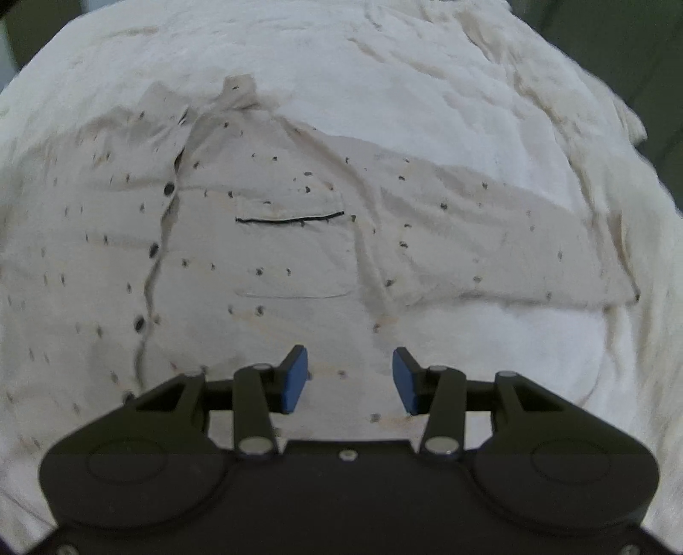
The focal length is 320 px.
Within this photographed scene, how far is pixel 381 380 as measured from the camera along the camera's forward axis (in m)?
0.269

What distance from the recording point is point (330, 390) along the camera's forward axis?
260mm

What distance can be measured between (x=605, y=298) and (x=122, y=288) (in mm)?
603

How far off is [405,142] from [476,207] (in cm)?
14.4

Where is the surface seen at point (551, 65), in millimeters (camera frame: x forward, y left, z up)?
(545, -517, 568)

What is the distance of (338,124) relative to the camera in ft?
1.362

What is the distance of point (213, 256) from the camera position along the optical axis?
297mm

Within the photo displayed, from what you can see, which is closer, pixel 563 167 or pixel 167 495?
pixel 167 495

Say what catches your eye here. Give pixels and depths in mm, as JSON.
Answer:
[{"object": "bed cover", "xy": [448, 103], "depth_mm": 495}]

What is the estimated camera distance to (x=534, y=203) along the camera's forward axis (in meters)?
0.391

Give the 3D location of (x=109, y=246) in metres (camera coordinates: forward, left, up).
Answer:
(0.274, 0.264, 0.043)

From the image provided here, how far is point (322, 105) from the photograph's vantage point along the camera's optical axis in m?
0.437

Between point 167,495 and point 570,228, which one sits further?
point 570,228

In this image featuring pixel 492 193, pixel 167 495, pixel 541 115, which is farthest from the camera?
pixel 541 115

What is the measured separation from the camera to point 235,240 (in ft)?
1.013

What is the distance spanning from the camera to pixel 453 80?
54.8 cm

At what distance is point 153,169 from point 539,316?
0.501m

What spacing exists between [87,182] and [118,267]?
6.58 inches
